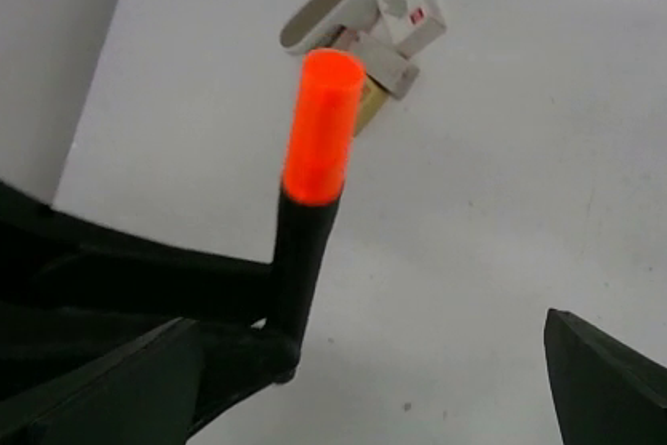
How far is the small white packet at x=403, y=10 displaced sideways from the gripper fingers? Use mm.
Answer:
right 12
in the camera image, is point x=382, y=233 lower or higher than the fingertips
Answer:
higher
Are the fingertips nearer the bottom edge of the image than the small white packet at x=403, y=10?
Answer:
yes
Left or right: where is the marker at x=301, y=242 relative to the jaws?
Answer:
left
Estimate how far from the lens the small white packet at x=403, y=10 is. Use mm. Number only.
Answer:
375
